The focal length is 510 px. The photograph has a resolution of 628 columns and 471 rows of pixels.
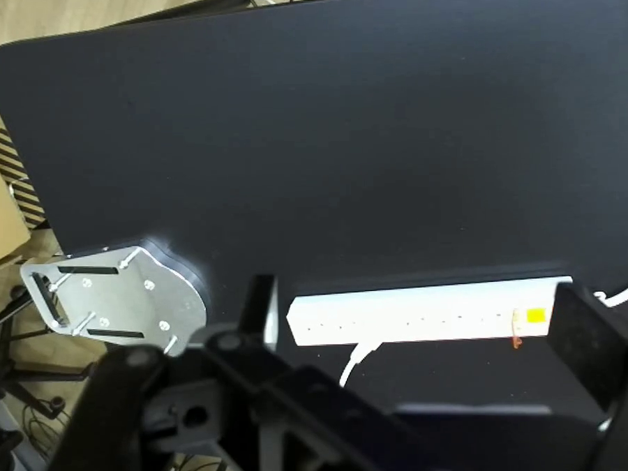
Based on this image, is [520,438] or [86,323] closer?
[520,438]

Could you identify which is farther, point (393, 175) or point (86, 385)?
point (393, 175)

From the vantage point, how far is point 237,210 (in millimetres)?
609

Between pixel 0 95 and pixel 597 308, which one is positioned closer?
pixel 597 308

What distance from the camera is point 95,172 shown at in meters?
0.63

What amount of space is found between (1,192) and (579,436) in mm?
1844

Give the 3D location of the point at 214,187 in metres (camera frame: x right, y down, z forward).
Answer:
(-0.116, -0.056, 0.602)

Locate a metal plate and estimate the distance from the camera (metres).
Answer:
[129,299], 0.717 metres

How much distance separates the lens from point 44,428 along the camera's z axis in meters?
2.65

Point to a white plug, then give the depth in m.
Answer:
[363, 350], 0.601 m

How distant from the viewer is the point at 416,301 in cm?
58.1

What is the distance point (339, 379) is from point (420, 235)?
0.866 ft

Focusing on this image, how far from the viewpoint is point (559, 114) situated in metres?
0.47

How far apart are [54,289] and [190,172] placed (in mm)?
313

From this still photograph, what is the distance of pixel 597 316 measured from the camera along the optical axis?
135mm

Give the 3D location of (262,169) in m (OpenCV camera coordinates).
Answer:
(-0.058, -0.073, 0.573)

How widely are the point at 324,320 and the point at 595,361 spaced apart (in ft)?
1.66

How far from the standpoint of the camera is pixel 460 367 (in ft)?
2.13

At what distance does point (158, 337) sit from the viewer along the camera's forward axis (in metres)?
0.74
